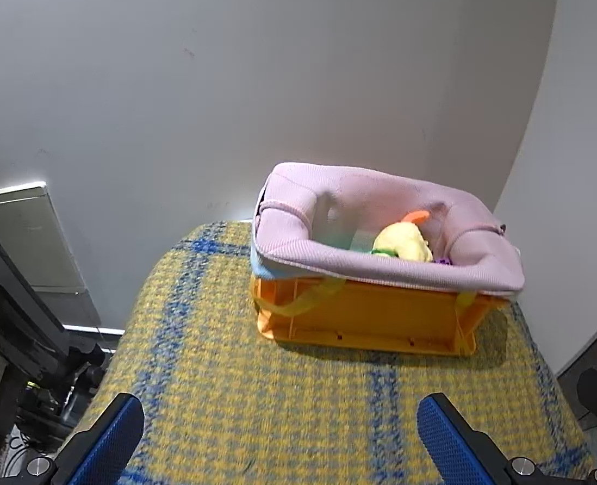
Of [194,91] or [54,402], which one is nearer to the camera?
[194,91]

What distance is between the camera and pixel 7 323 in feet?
1.328

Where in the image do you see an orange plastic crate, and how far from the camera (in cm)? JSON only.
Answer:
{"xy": [366, 322], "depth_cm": 38.5}

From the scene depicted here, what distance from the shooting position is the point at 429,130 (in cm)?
53.4

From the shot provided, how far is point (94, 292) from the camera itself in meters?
0.639

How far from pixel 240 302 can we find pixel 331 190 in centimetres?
19.1

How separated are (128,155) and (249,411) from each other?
0.431 metres

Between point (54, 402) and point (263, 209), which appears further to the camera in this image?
point (54, 402)

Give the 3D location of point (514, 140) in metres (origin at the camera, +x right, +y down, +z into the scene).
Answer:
(0.359, -0.186, 0.454)

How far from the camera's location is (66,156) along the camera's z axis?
451mm

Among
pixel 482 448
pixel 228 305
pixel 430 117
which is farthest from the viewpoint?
pixel 430 117

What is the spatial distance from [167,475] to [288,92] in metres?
0.517

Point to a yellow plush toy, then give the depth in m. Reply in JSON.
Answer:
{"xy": [404, 243], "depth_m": 0.376}

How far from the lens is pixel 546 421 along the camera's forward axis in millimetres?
287

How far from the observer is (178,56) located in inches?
15.96

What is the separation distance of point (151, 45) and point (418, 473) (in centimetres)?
62.6

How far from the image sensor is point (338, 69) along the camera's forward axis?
460mm

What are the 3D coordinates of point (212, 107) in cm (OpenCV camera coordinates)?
(-12.5, -20.9, 46.6)

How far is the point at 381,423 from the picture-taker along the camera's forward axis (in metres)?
0.310
